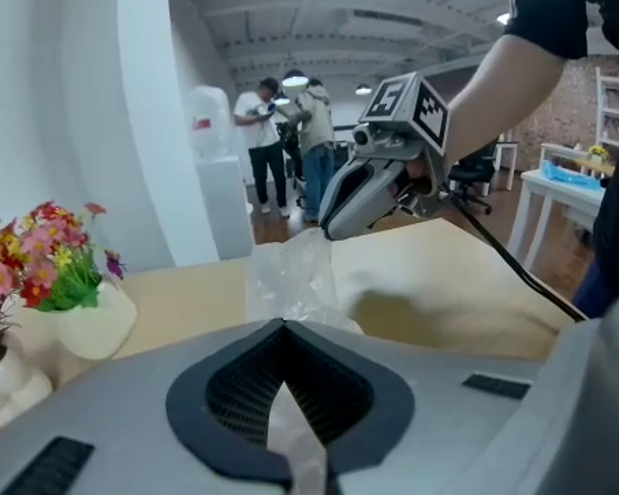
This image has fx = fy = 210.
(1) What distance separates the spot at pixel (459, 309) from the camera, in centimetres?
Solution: 22.5 cm
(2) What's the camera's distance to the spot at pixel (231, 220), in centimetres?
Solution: 134.1 cm
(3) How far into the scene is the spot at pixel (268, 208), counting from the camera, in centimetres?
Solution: 264.9 cm
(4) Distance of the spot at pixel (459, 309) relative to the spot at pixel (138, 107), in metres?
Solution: 0.932 m
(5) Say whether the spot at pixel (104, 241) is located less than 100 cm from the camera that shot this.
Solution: yep
